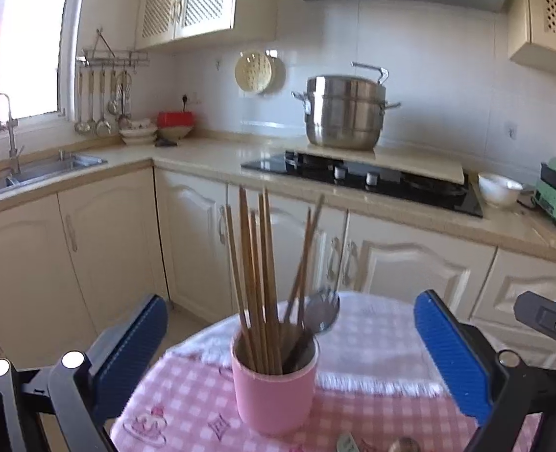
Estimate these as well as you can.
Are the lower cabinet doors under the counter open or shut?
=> They are shut.
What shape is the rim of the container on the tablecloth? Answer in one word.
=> Round
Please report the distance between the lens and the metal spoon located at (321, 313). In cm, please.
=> Depth: 26.9 centimeters.
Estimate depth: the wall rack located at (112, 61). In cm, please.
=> Approximately 128.3 centimeters.
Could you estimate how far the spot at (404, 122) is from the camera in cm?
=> Roughly 111.9 centimeters.
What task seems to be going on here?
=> The gripper seems to be picking up or putting away chopsticks and utensils in a pink cup.
